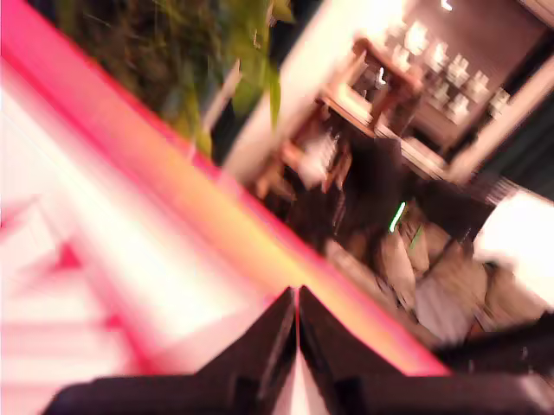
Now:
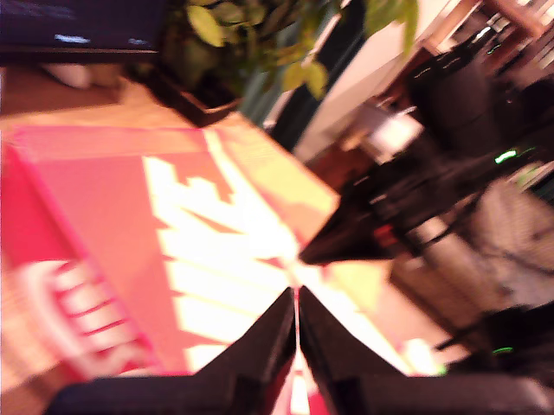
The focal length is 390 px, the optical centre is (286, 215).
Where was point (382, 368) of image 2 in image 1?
on the gripper
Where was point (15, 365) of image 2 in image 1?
out of view
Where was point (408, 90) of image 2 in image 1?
moved
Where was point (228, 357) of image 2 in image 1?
on the gripper
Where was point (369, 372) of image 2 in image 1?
on the gripper
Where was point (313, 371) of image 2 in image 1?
on the gripper
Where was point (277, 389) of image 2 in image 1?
on the gripper
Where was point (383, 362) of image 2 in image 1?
on the gripper
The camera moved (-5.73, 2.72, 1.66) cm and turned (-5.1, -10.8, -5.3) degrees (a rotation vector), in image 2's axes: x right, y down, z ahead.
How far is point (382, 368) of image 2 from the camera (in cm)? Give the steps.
Match in image 1: it moves with the camera, so can't triangulate
Depth ~ 8.1 cm
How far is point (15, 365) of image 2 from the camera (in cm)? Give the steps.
Match in image 1: out of view, so can't triangulate
Depth ~ 28.7 cm
